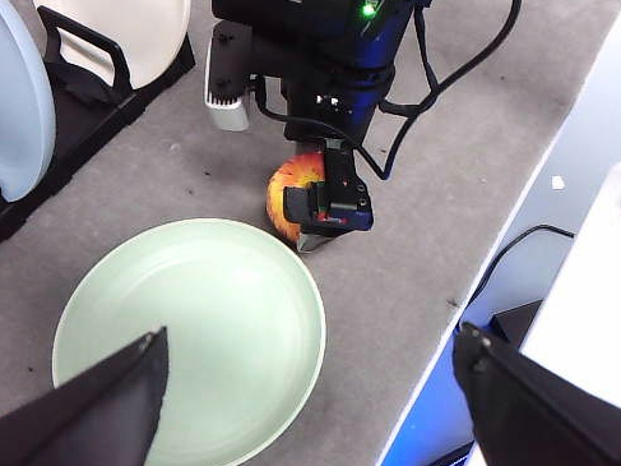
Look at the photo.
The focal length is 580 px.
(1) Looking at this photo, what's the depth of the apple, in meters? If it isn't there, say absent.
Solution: about 0.452m
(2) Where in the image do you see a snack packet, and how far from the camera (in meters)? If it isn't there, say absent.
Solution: absent
